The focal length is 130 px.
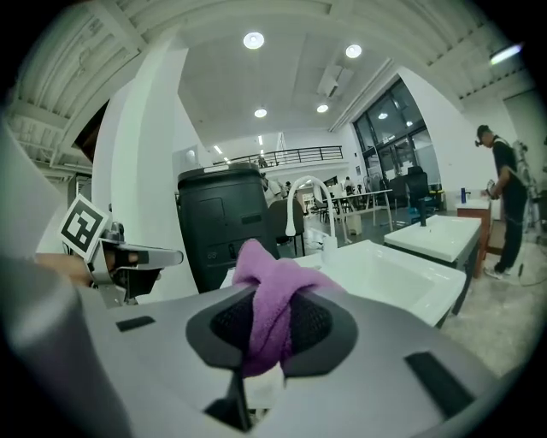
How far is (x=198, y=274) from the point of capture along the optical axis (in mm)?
654

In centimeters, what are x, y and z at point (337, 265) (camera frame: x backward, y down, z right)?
(-45.6, 19.2, 25.0)

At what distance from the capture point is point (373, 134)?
4.09 m

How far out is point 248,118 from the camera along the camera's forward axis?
16.007ft

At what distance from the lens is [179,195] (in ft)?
2.16

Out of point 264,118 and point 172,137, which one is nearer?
point 172,137

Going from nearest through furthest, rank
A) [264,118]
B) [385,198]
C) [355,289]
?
1. [355,289]
2. [385,198]
3. [264,118]

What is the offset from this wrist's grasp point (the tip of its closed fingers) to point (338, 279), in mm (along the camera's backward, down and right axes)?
(-278, 160, 229)

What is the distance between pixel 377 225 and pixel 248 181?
286.9cm

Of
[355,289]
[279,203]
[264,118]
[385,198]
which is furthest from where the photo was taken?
[264,118]

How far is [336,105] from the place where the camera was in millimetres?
4491

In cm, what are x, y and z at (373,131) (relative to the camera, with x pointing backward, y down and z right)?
(-402.5, -363.9, 427.4)

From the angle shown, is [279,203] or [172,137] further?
[279,203]

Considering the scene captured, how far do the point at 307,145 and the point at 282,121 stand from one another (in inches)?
67.58

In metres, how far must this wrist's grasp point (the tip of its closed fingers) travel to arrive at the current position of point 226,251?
0.65

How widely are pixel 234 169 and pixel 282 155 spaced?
604.0 centimetres

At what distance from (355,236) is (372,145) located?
5.12 metres

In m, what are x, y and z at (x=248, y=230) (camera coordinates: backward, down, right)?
(-0.728, 0.079, -0.145)

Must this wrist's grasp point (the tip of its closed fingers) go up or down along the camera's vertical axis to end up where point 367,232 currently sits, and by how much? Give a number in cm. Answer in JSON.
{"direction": "down", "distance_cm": 23.7}

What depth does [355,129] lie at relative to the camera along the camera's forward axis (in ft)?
16.02

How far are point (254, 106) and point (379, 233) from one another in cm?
610.2

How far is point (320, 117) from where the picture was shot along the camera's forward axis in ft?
17.30

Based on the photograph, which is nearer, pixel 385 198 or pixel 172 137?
pixel 172 137

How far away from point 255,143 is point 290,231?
6805 millimetres

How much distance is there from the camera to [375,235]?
1802 millimetres

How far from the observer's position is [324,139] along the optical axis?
599.6cm

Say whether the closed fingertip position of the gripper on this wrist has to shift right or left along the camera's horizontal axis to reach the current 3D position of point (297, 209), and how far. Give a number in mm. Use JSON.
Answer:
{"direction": "right", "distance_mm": 266}
